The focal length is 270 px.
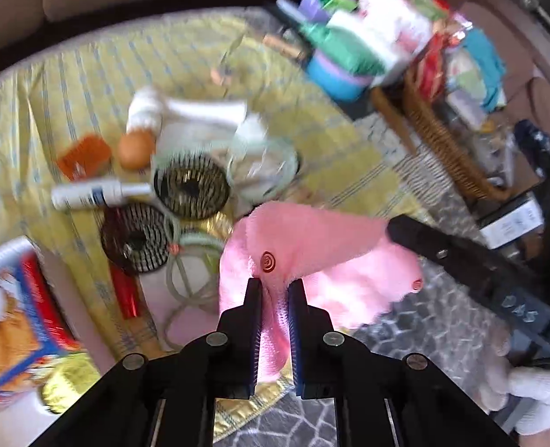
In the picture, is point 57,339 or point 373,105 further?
point 373,105

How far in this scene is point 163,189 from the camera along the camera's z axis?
0.201 metres

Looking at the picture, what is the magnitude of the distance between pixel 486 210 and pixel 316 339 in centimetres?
53.0

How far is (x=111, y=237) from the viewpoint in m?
0.195

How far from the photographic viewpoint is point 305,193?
0.294 metres

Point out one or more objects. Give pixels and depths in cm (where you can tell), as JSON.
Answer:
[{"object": "black bar", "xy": [473, 261], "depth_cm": 10.8}, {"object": "white garment", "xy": [197, 121], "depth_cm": 27.9}, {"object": "pink fluffy cloth", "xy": [311, 252]}, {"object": "orange ball", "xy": [136, 149], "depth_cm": 21.8}, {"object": "snack bag", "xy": [0, 331]}, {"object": "white spray bottle", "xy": [96, 195], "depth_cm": 18.5}]

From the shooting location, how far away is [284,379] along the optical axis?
207mm

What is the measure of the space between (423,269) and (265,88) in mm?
327

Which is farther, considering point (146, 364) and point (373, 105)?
point (373, 105)

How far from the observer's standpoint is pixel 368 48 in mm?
379

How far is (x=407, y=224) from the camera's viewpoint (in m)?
0.152

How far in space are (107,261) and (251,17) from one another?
52.8 cm

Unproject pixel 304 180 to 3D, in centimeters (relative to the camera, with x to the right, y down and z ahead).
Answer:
(3.3, -4.8, 30.0)

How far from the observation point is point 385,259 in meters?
0.161

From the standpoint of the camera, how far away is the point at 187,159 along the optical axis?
21.7 centimetres

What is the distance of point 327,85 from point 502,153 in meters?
0.392

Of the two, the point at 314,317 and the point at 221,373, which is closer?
the point at 221,373

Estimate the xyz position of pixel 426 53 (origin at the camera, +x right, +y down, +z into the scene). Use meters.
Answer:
(0.289, -0.323, 0.381)
